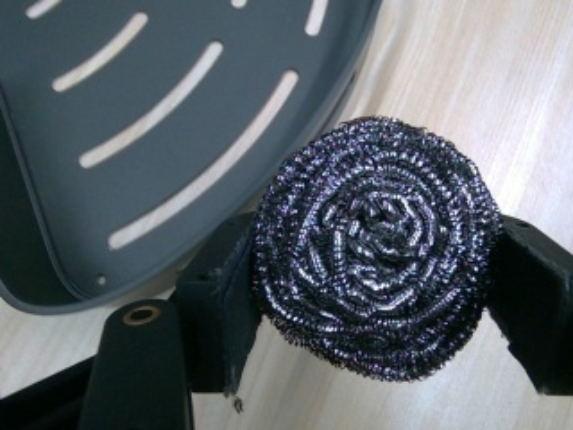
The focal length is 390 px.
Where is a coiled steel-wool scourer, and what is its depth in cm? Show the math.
Pixel: (378, 226)
Edge pixels: (335, 363), (414, 127)
Apparent size = sqrt((414 - 335)^2 + (363 - 127)^2) = 249 px
Actual size ≈ 5.3 cm
Distance = focal length * actual size / apparent size = 390 * 5.3 / 249 = 8.3 cm
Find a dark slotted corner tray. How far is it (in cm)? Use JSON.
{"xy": [52, 208], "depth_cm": 17.3}
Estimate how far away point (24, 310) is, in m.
0.128
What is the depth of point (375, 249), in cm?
8.1
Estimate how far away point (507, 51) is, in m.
0.204
